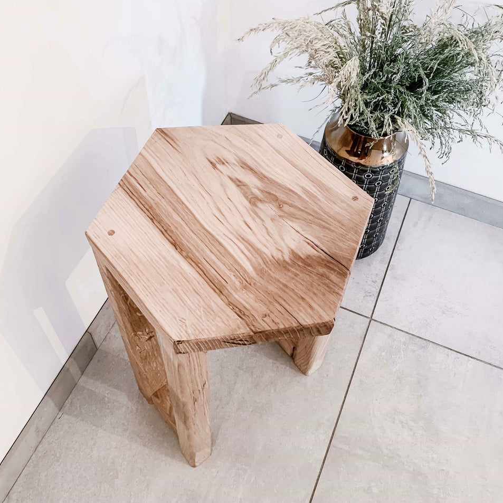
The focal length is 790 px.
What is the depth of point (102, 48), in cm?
124.1
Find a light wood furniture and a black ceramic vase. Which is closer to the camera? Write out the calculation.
Light wood furniture: at (222, 258), depth: about 113.8 cm
Black ceramic vase: at (368, 172), depth: about 144.8 cm
Depths: 113.8 < 144.8
Closer to the camera: light wood furniture
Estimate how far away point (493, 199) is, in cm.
173.3
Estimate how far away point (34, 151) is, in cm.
117.2
